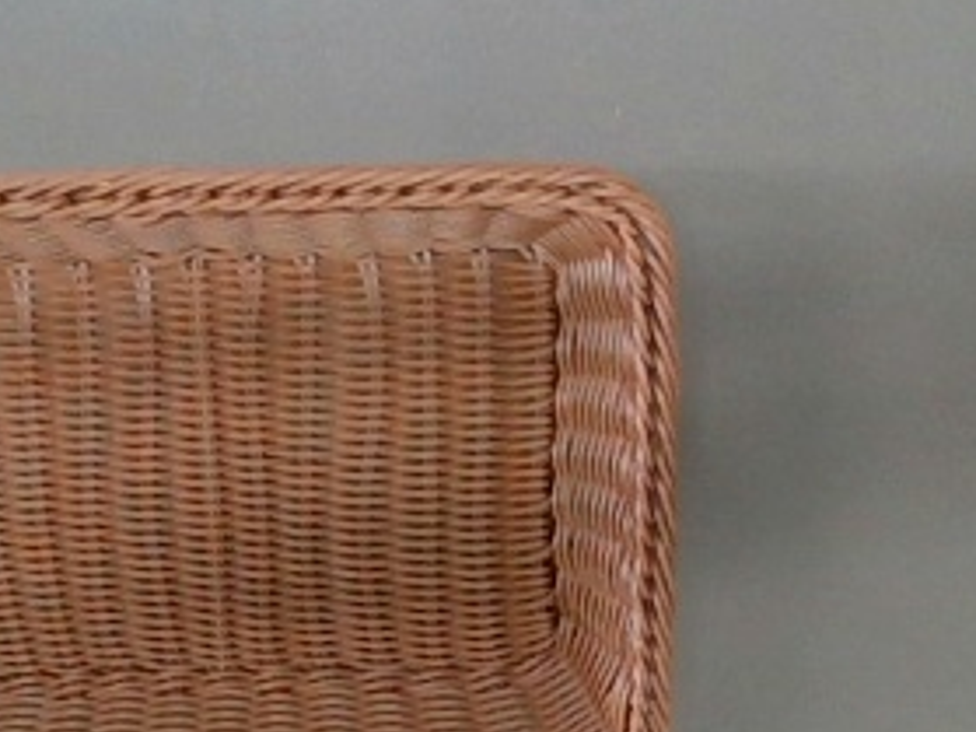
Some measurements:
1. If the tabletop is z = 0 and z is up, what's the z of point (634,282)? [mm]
roughly 60 mm
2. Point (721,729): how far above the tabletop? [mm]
roughly 0 mm
